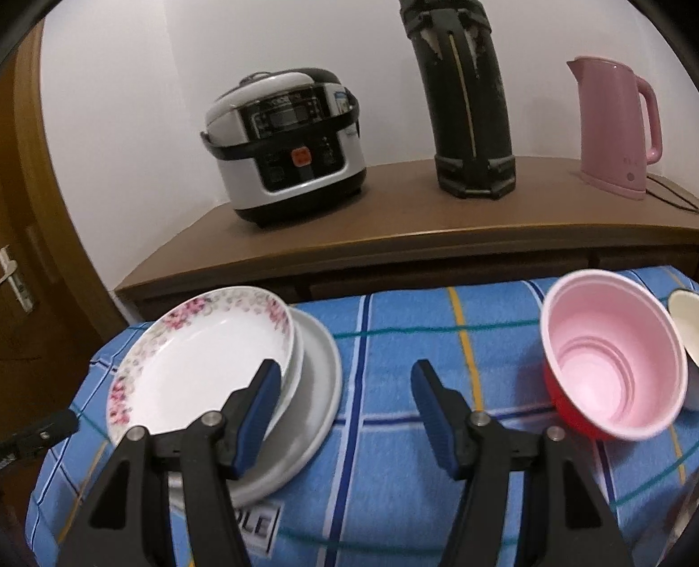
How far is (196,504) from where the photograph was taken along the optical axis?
40 millimetres

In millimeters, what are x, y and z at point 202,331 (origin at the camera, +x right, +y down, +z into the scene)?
(-138, 44, 230)

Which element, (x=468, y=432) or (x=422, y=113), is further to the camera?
(x=422, y=113)

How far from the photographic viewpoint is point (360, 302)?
252 mm

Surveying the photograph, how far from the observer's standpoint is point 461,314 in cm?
21.0

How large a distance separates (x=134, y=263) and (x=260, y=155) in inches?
14.06

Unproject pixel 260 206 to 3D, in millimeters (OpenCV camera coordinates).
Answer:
(-111, -98, 324)

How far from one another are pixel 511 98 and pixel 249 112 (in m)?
0.561

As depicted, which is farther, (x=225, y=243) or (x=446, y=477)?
(x=225, y=243)

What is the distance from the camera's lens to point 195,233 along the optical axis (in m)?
0.481

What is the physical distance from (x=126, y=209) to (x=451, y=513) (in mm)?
626

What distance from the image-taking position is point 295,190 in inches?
12.23

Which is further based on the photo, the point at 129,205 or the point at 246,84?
the point at 129,205

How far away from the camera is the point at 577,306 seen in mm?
139

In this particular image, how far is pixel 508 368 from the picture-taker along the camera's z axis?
157 millimetres

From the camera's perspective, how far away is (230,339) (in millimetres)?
217

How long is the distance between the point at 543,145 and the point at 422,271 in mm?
552

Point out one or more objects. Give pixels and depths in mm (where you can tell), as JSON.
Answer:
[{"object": "plain white plate", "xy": [294, 370], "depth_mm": 155}, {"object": "wide grey plate", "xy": [319, 392], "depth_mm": 177}, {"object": "pink-lined red bowl", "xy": [612, 361]}, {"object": "floral-rimmed white plate", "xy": [203, 353], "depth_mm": 212}, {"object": "blue checked tablecloth", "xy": [388, 437], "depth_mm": 140}, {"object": "cream bowl", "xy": [691, 329]}]
